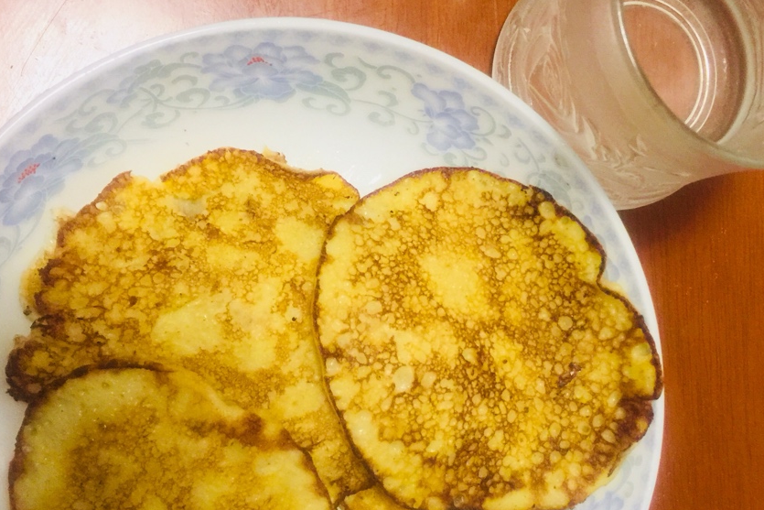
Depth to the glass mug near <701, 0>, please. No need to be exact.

24 cm

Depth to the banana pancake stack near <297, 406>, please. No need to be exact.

23 cm

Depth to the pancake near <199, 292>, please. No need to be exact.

22 cm

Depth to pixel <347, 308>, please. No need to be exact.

22 cm

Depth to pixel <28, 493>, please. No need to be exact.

22 cm

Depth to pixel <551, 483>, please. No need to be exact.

23 cm

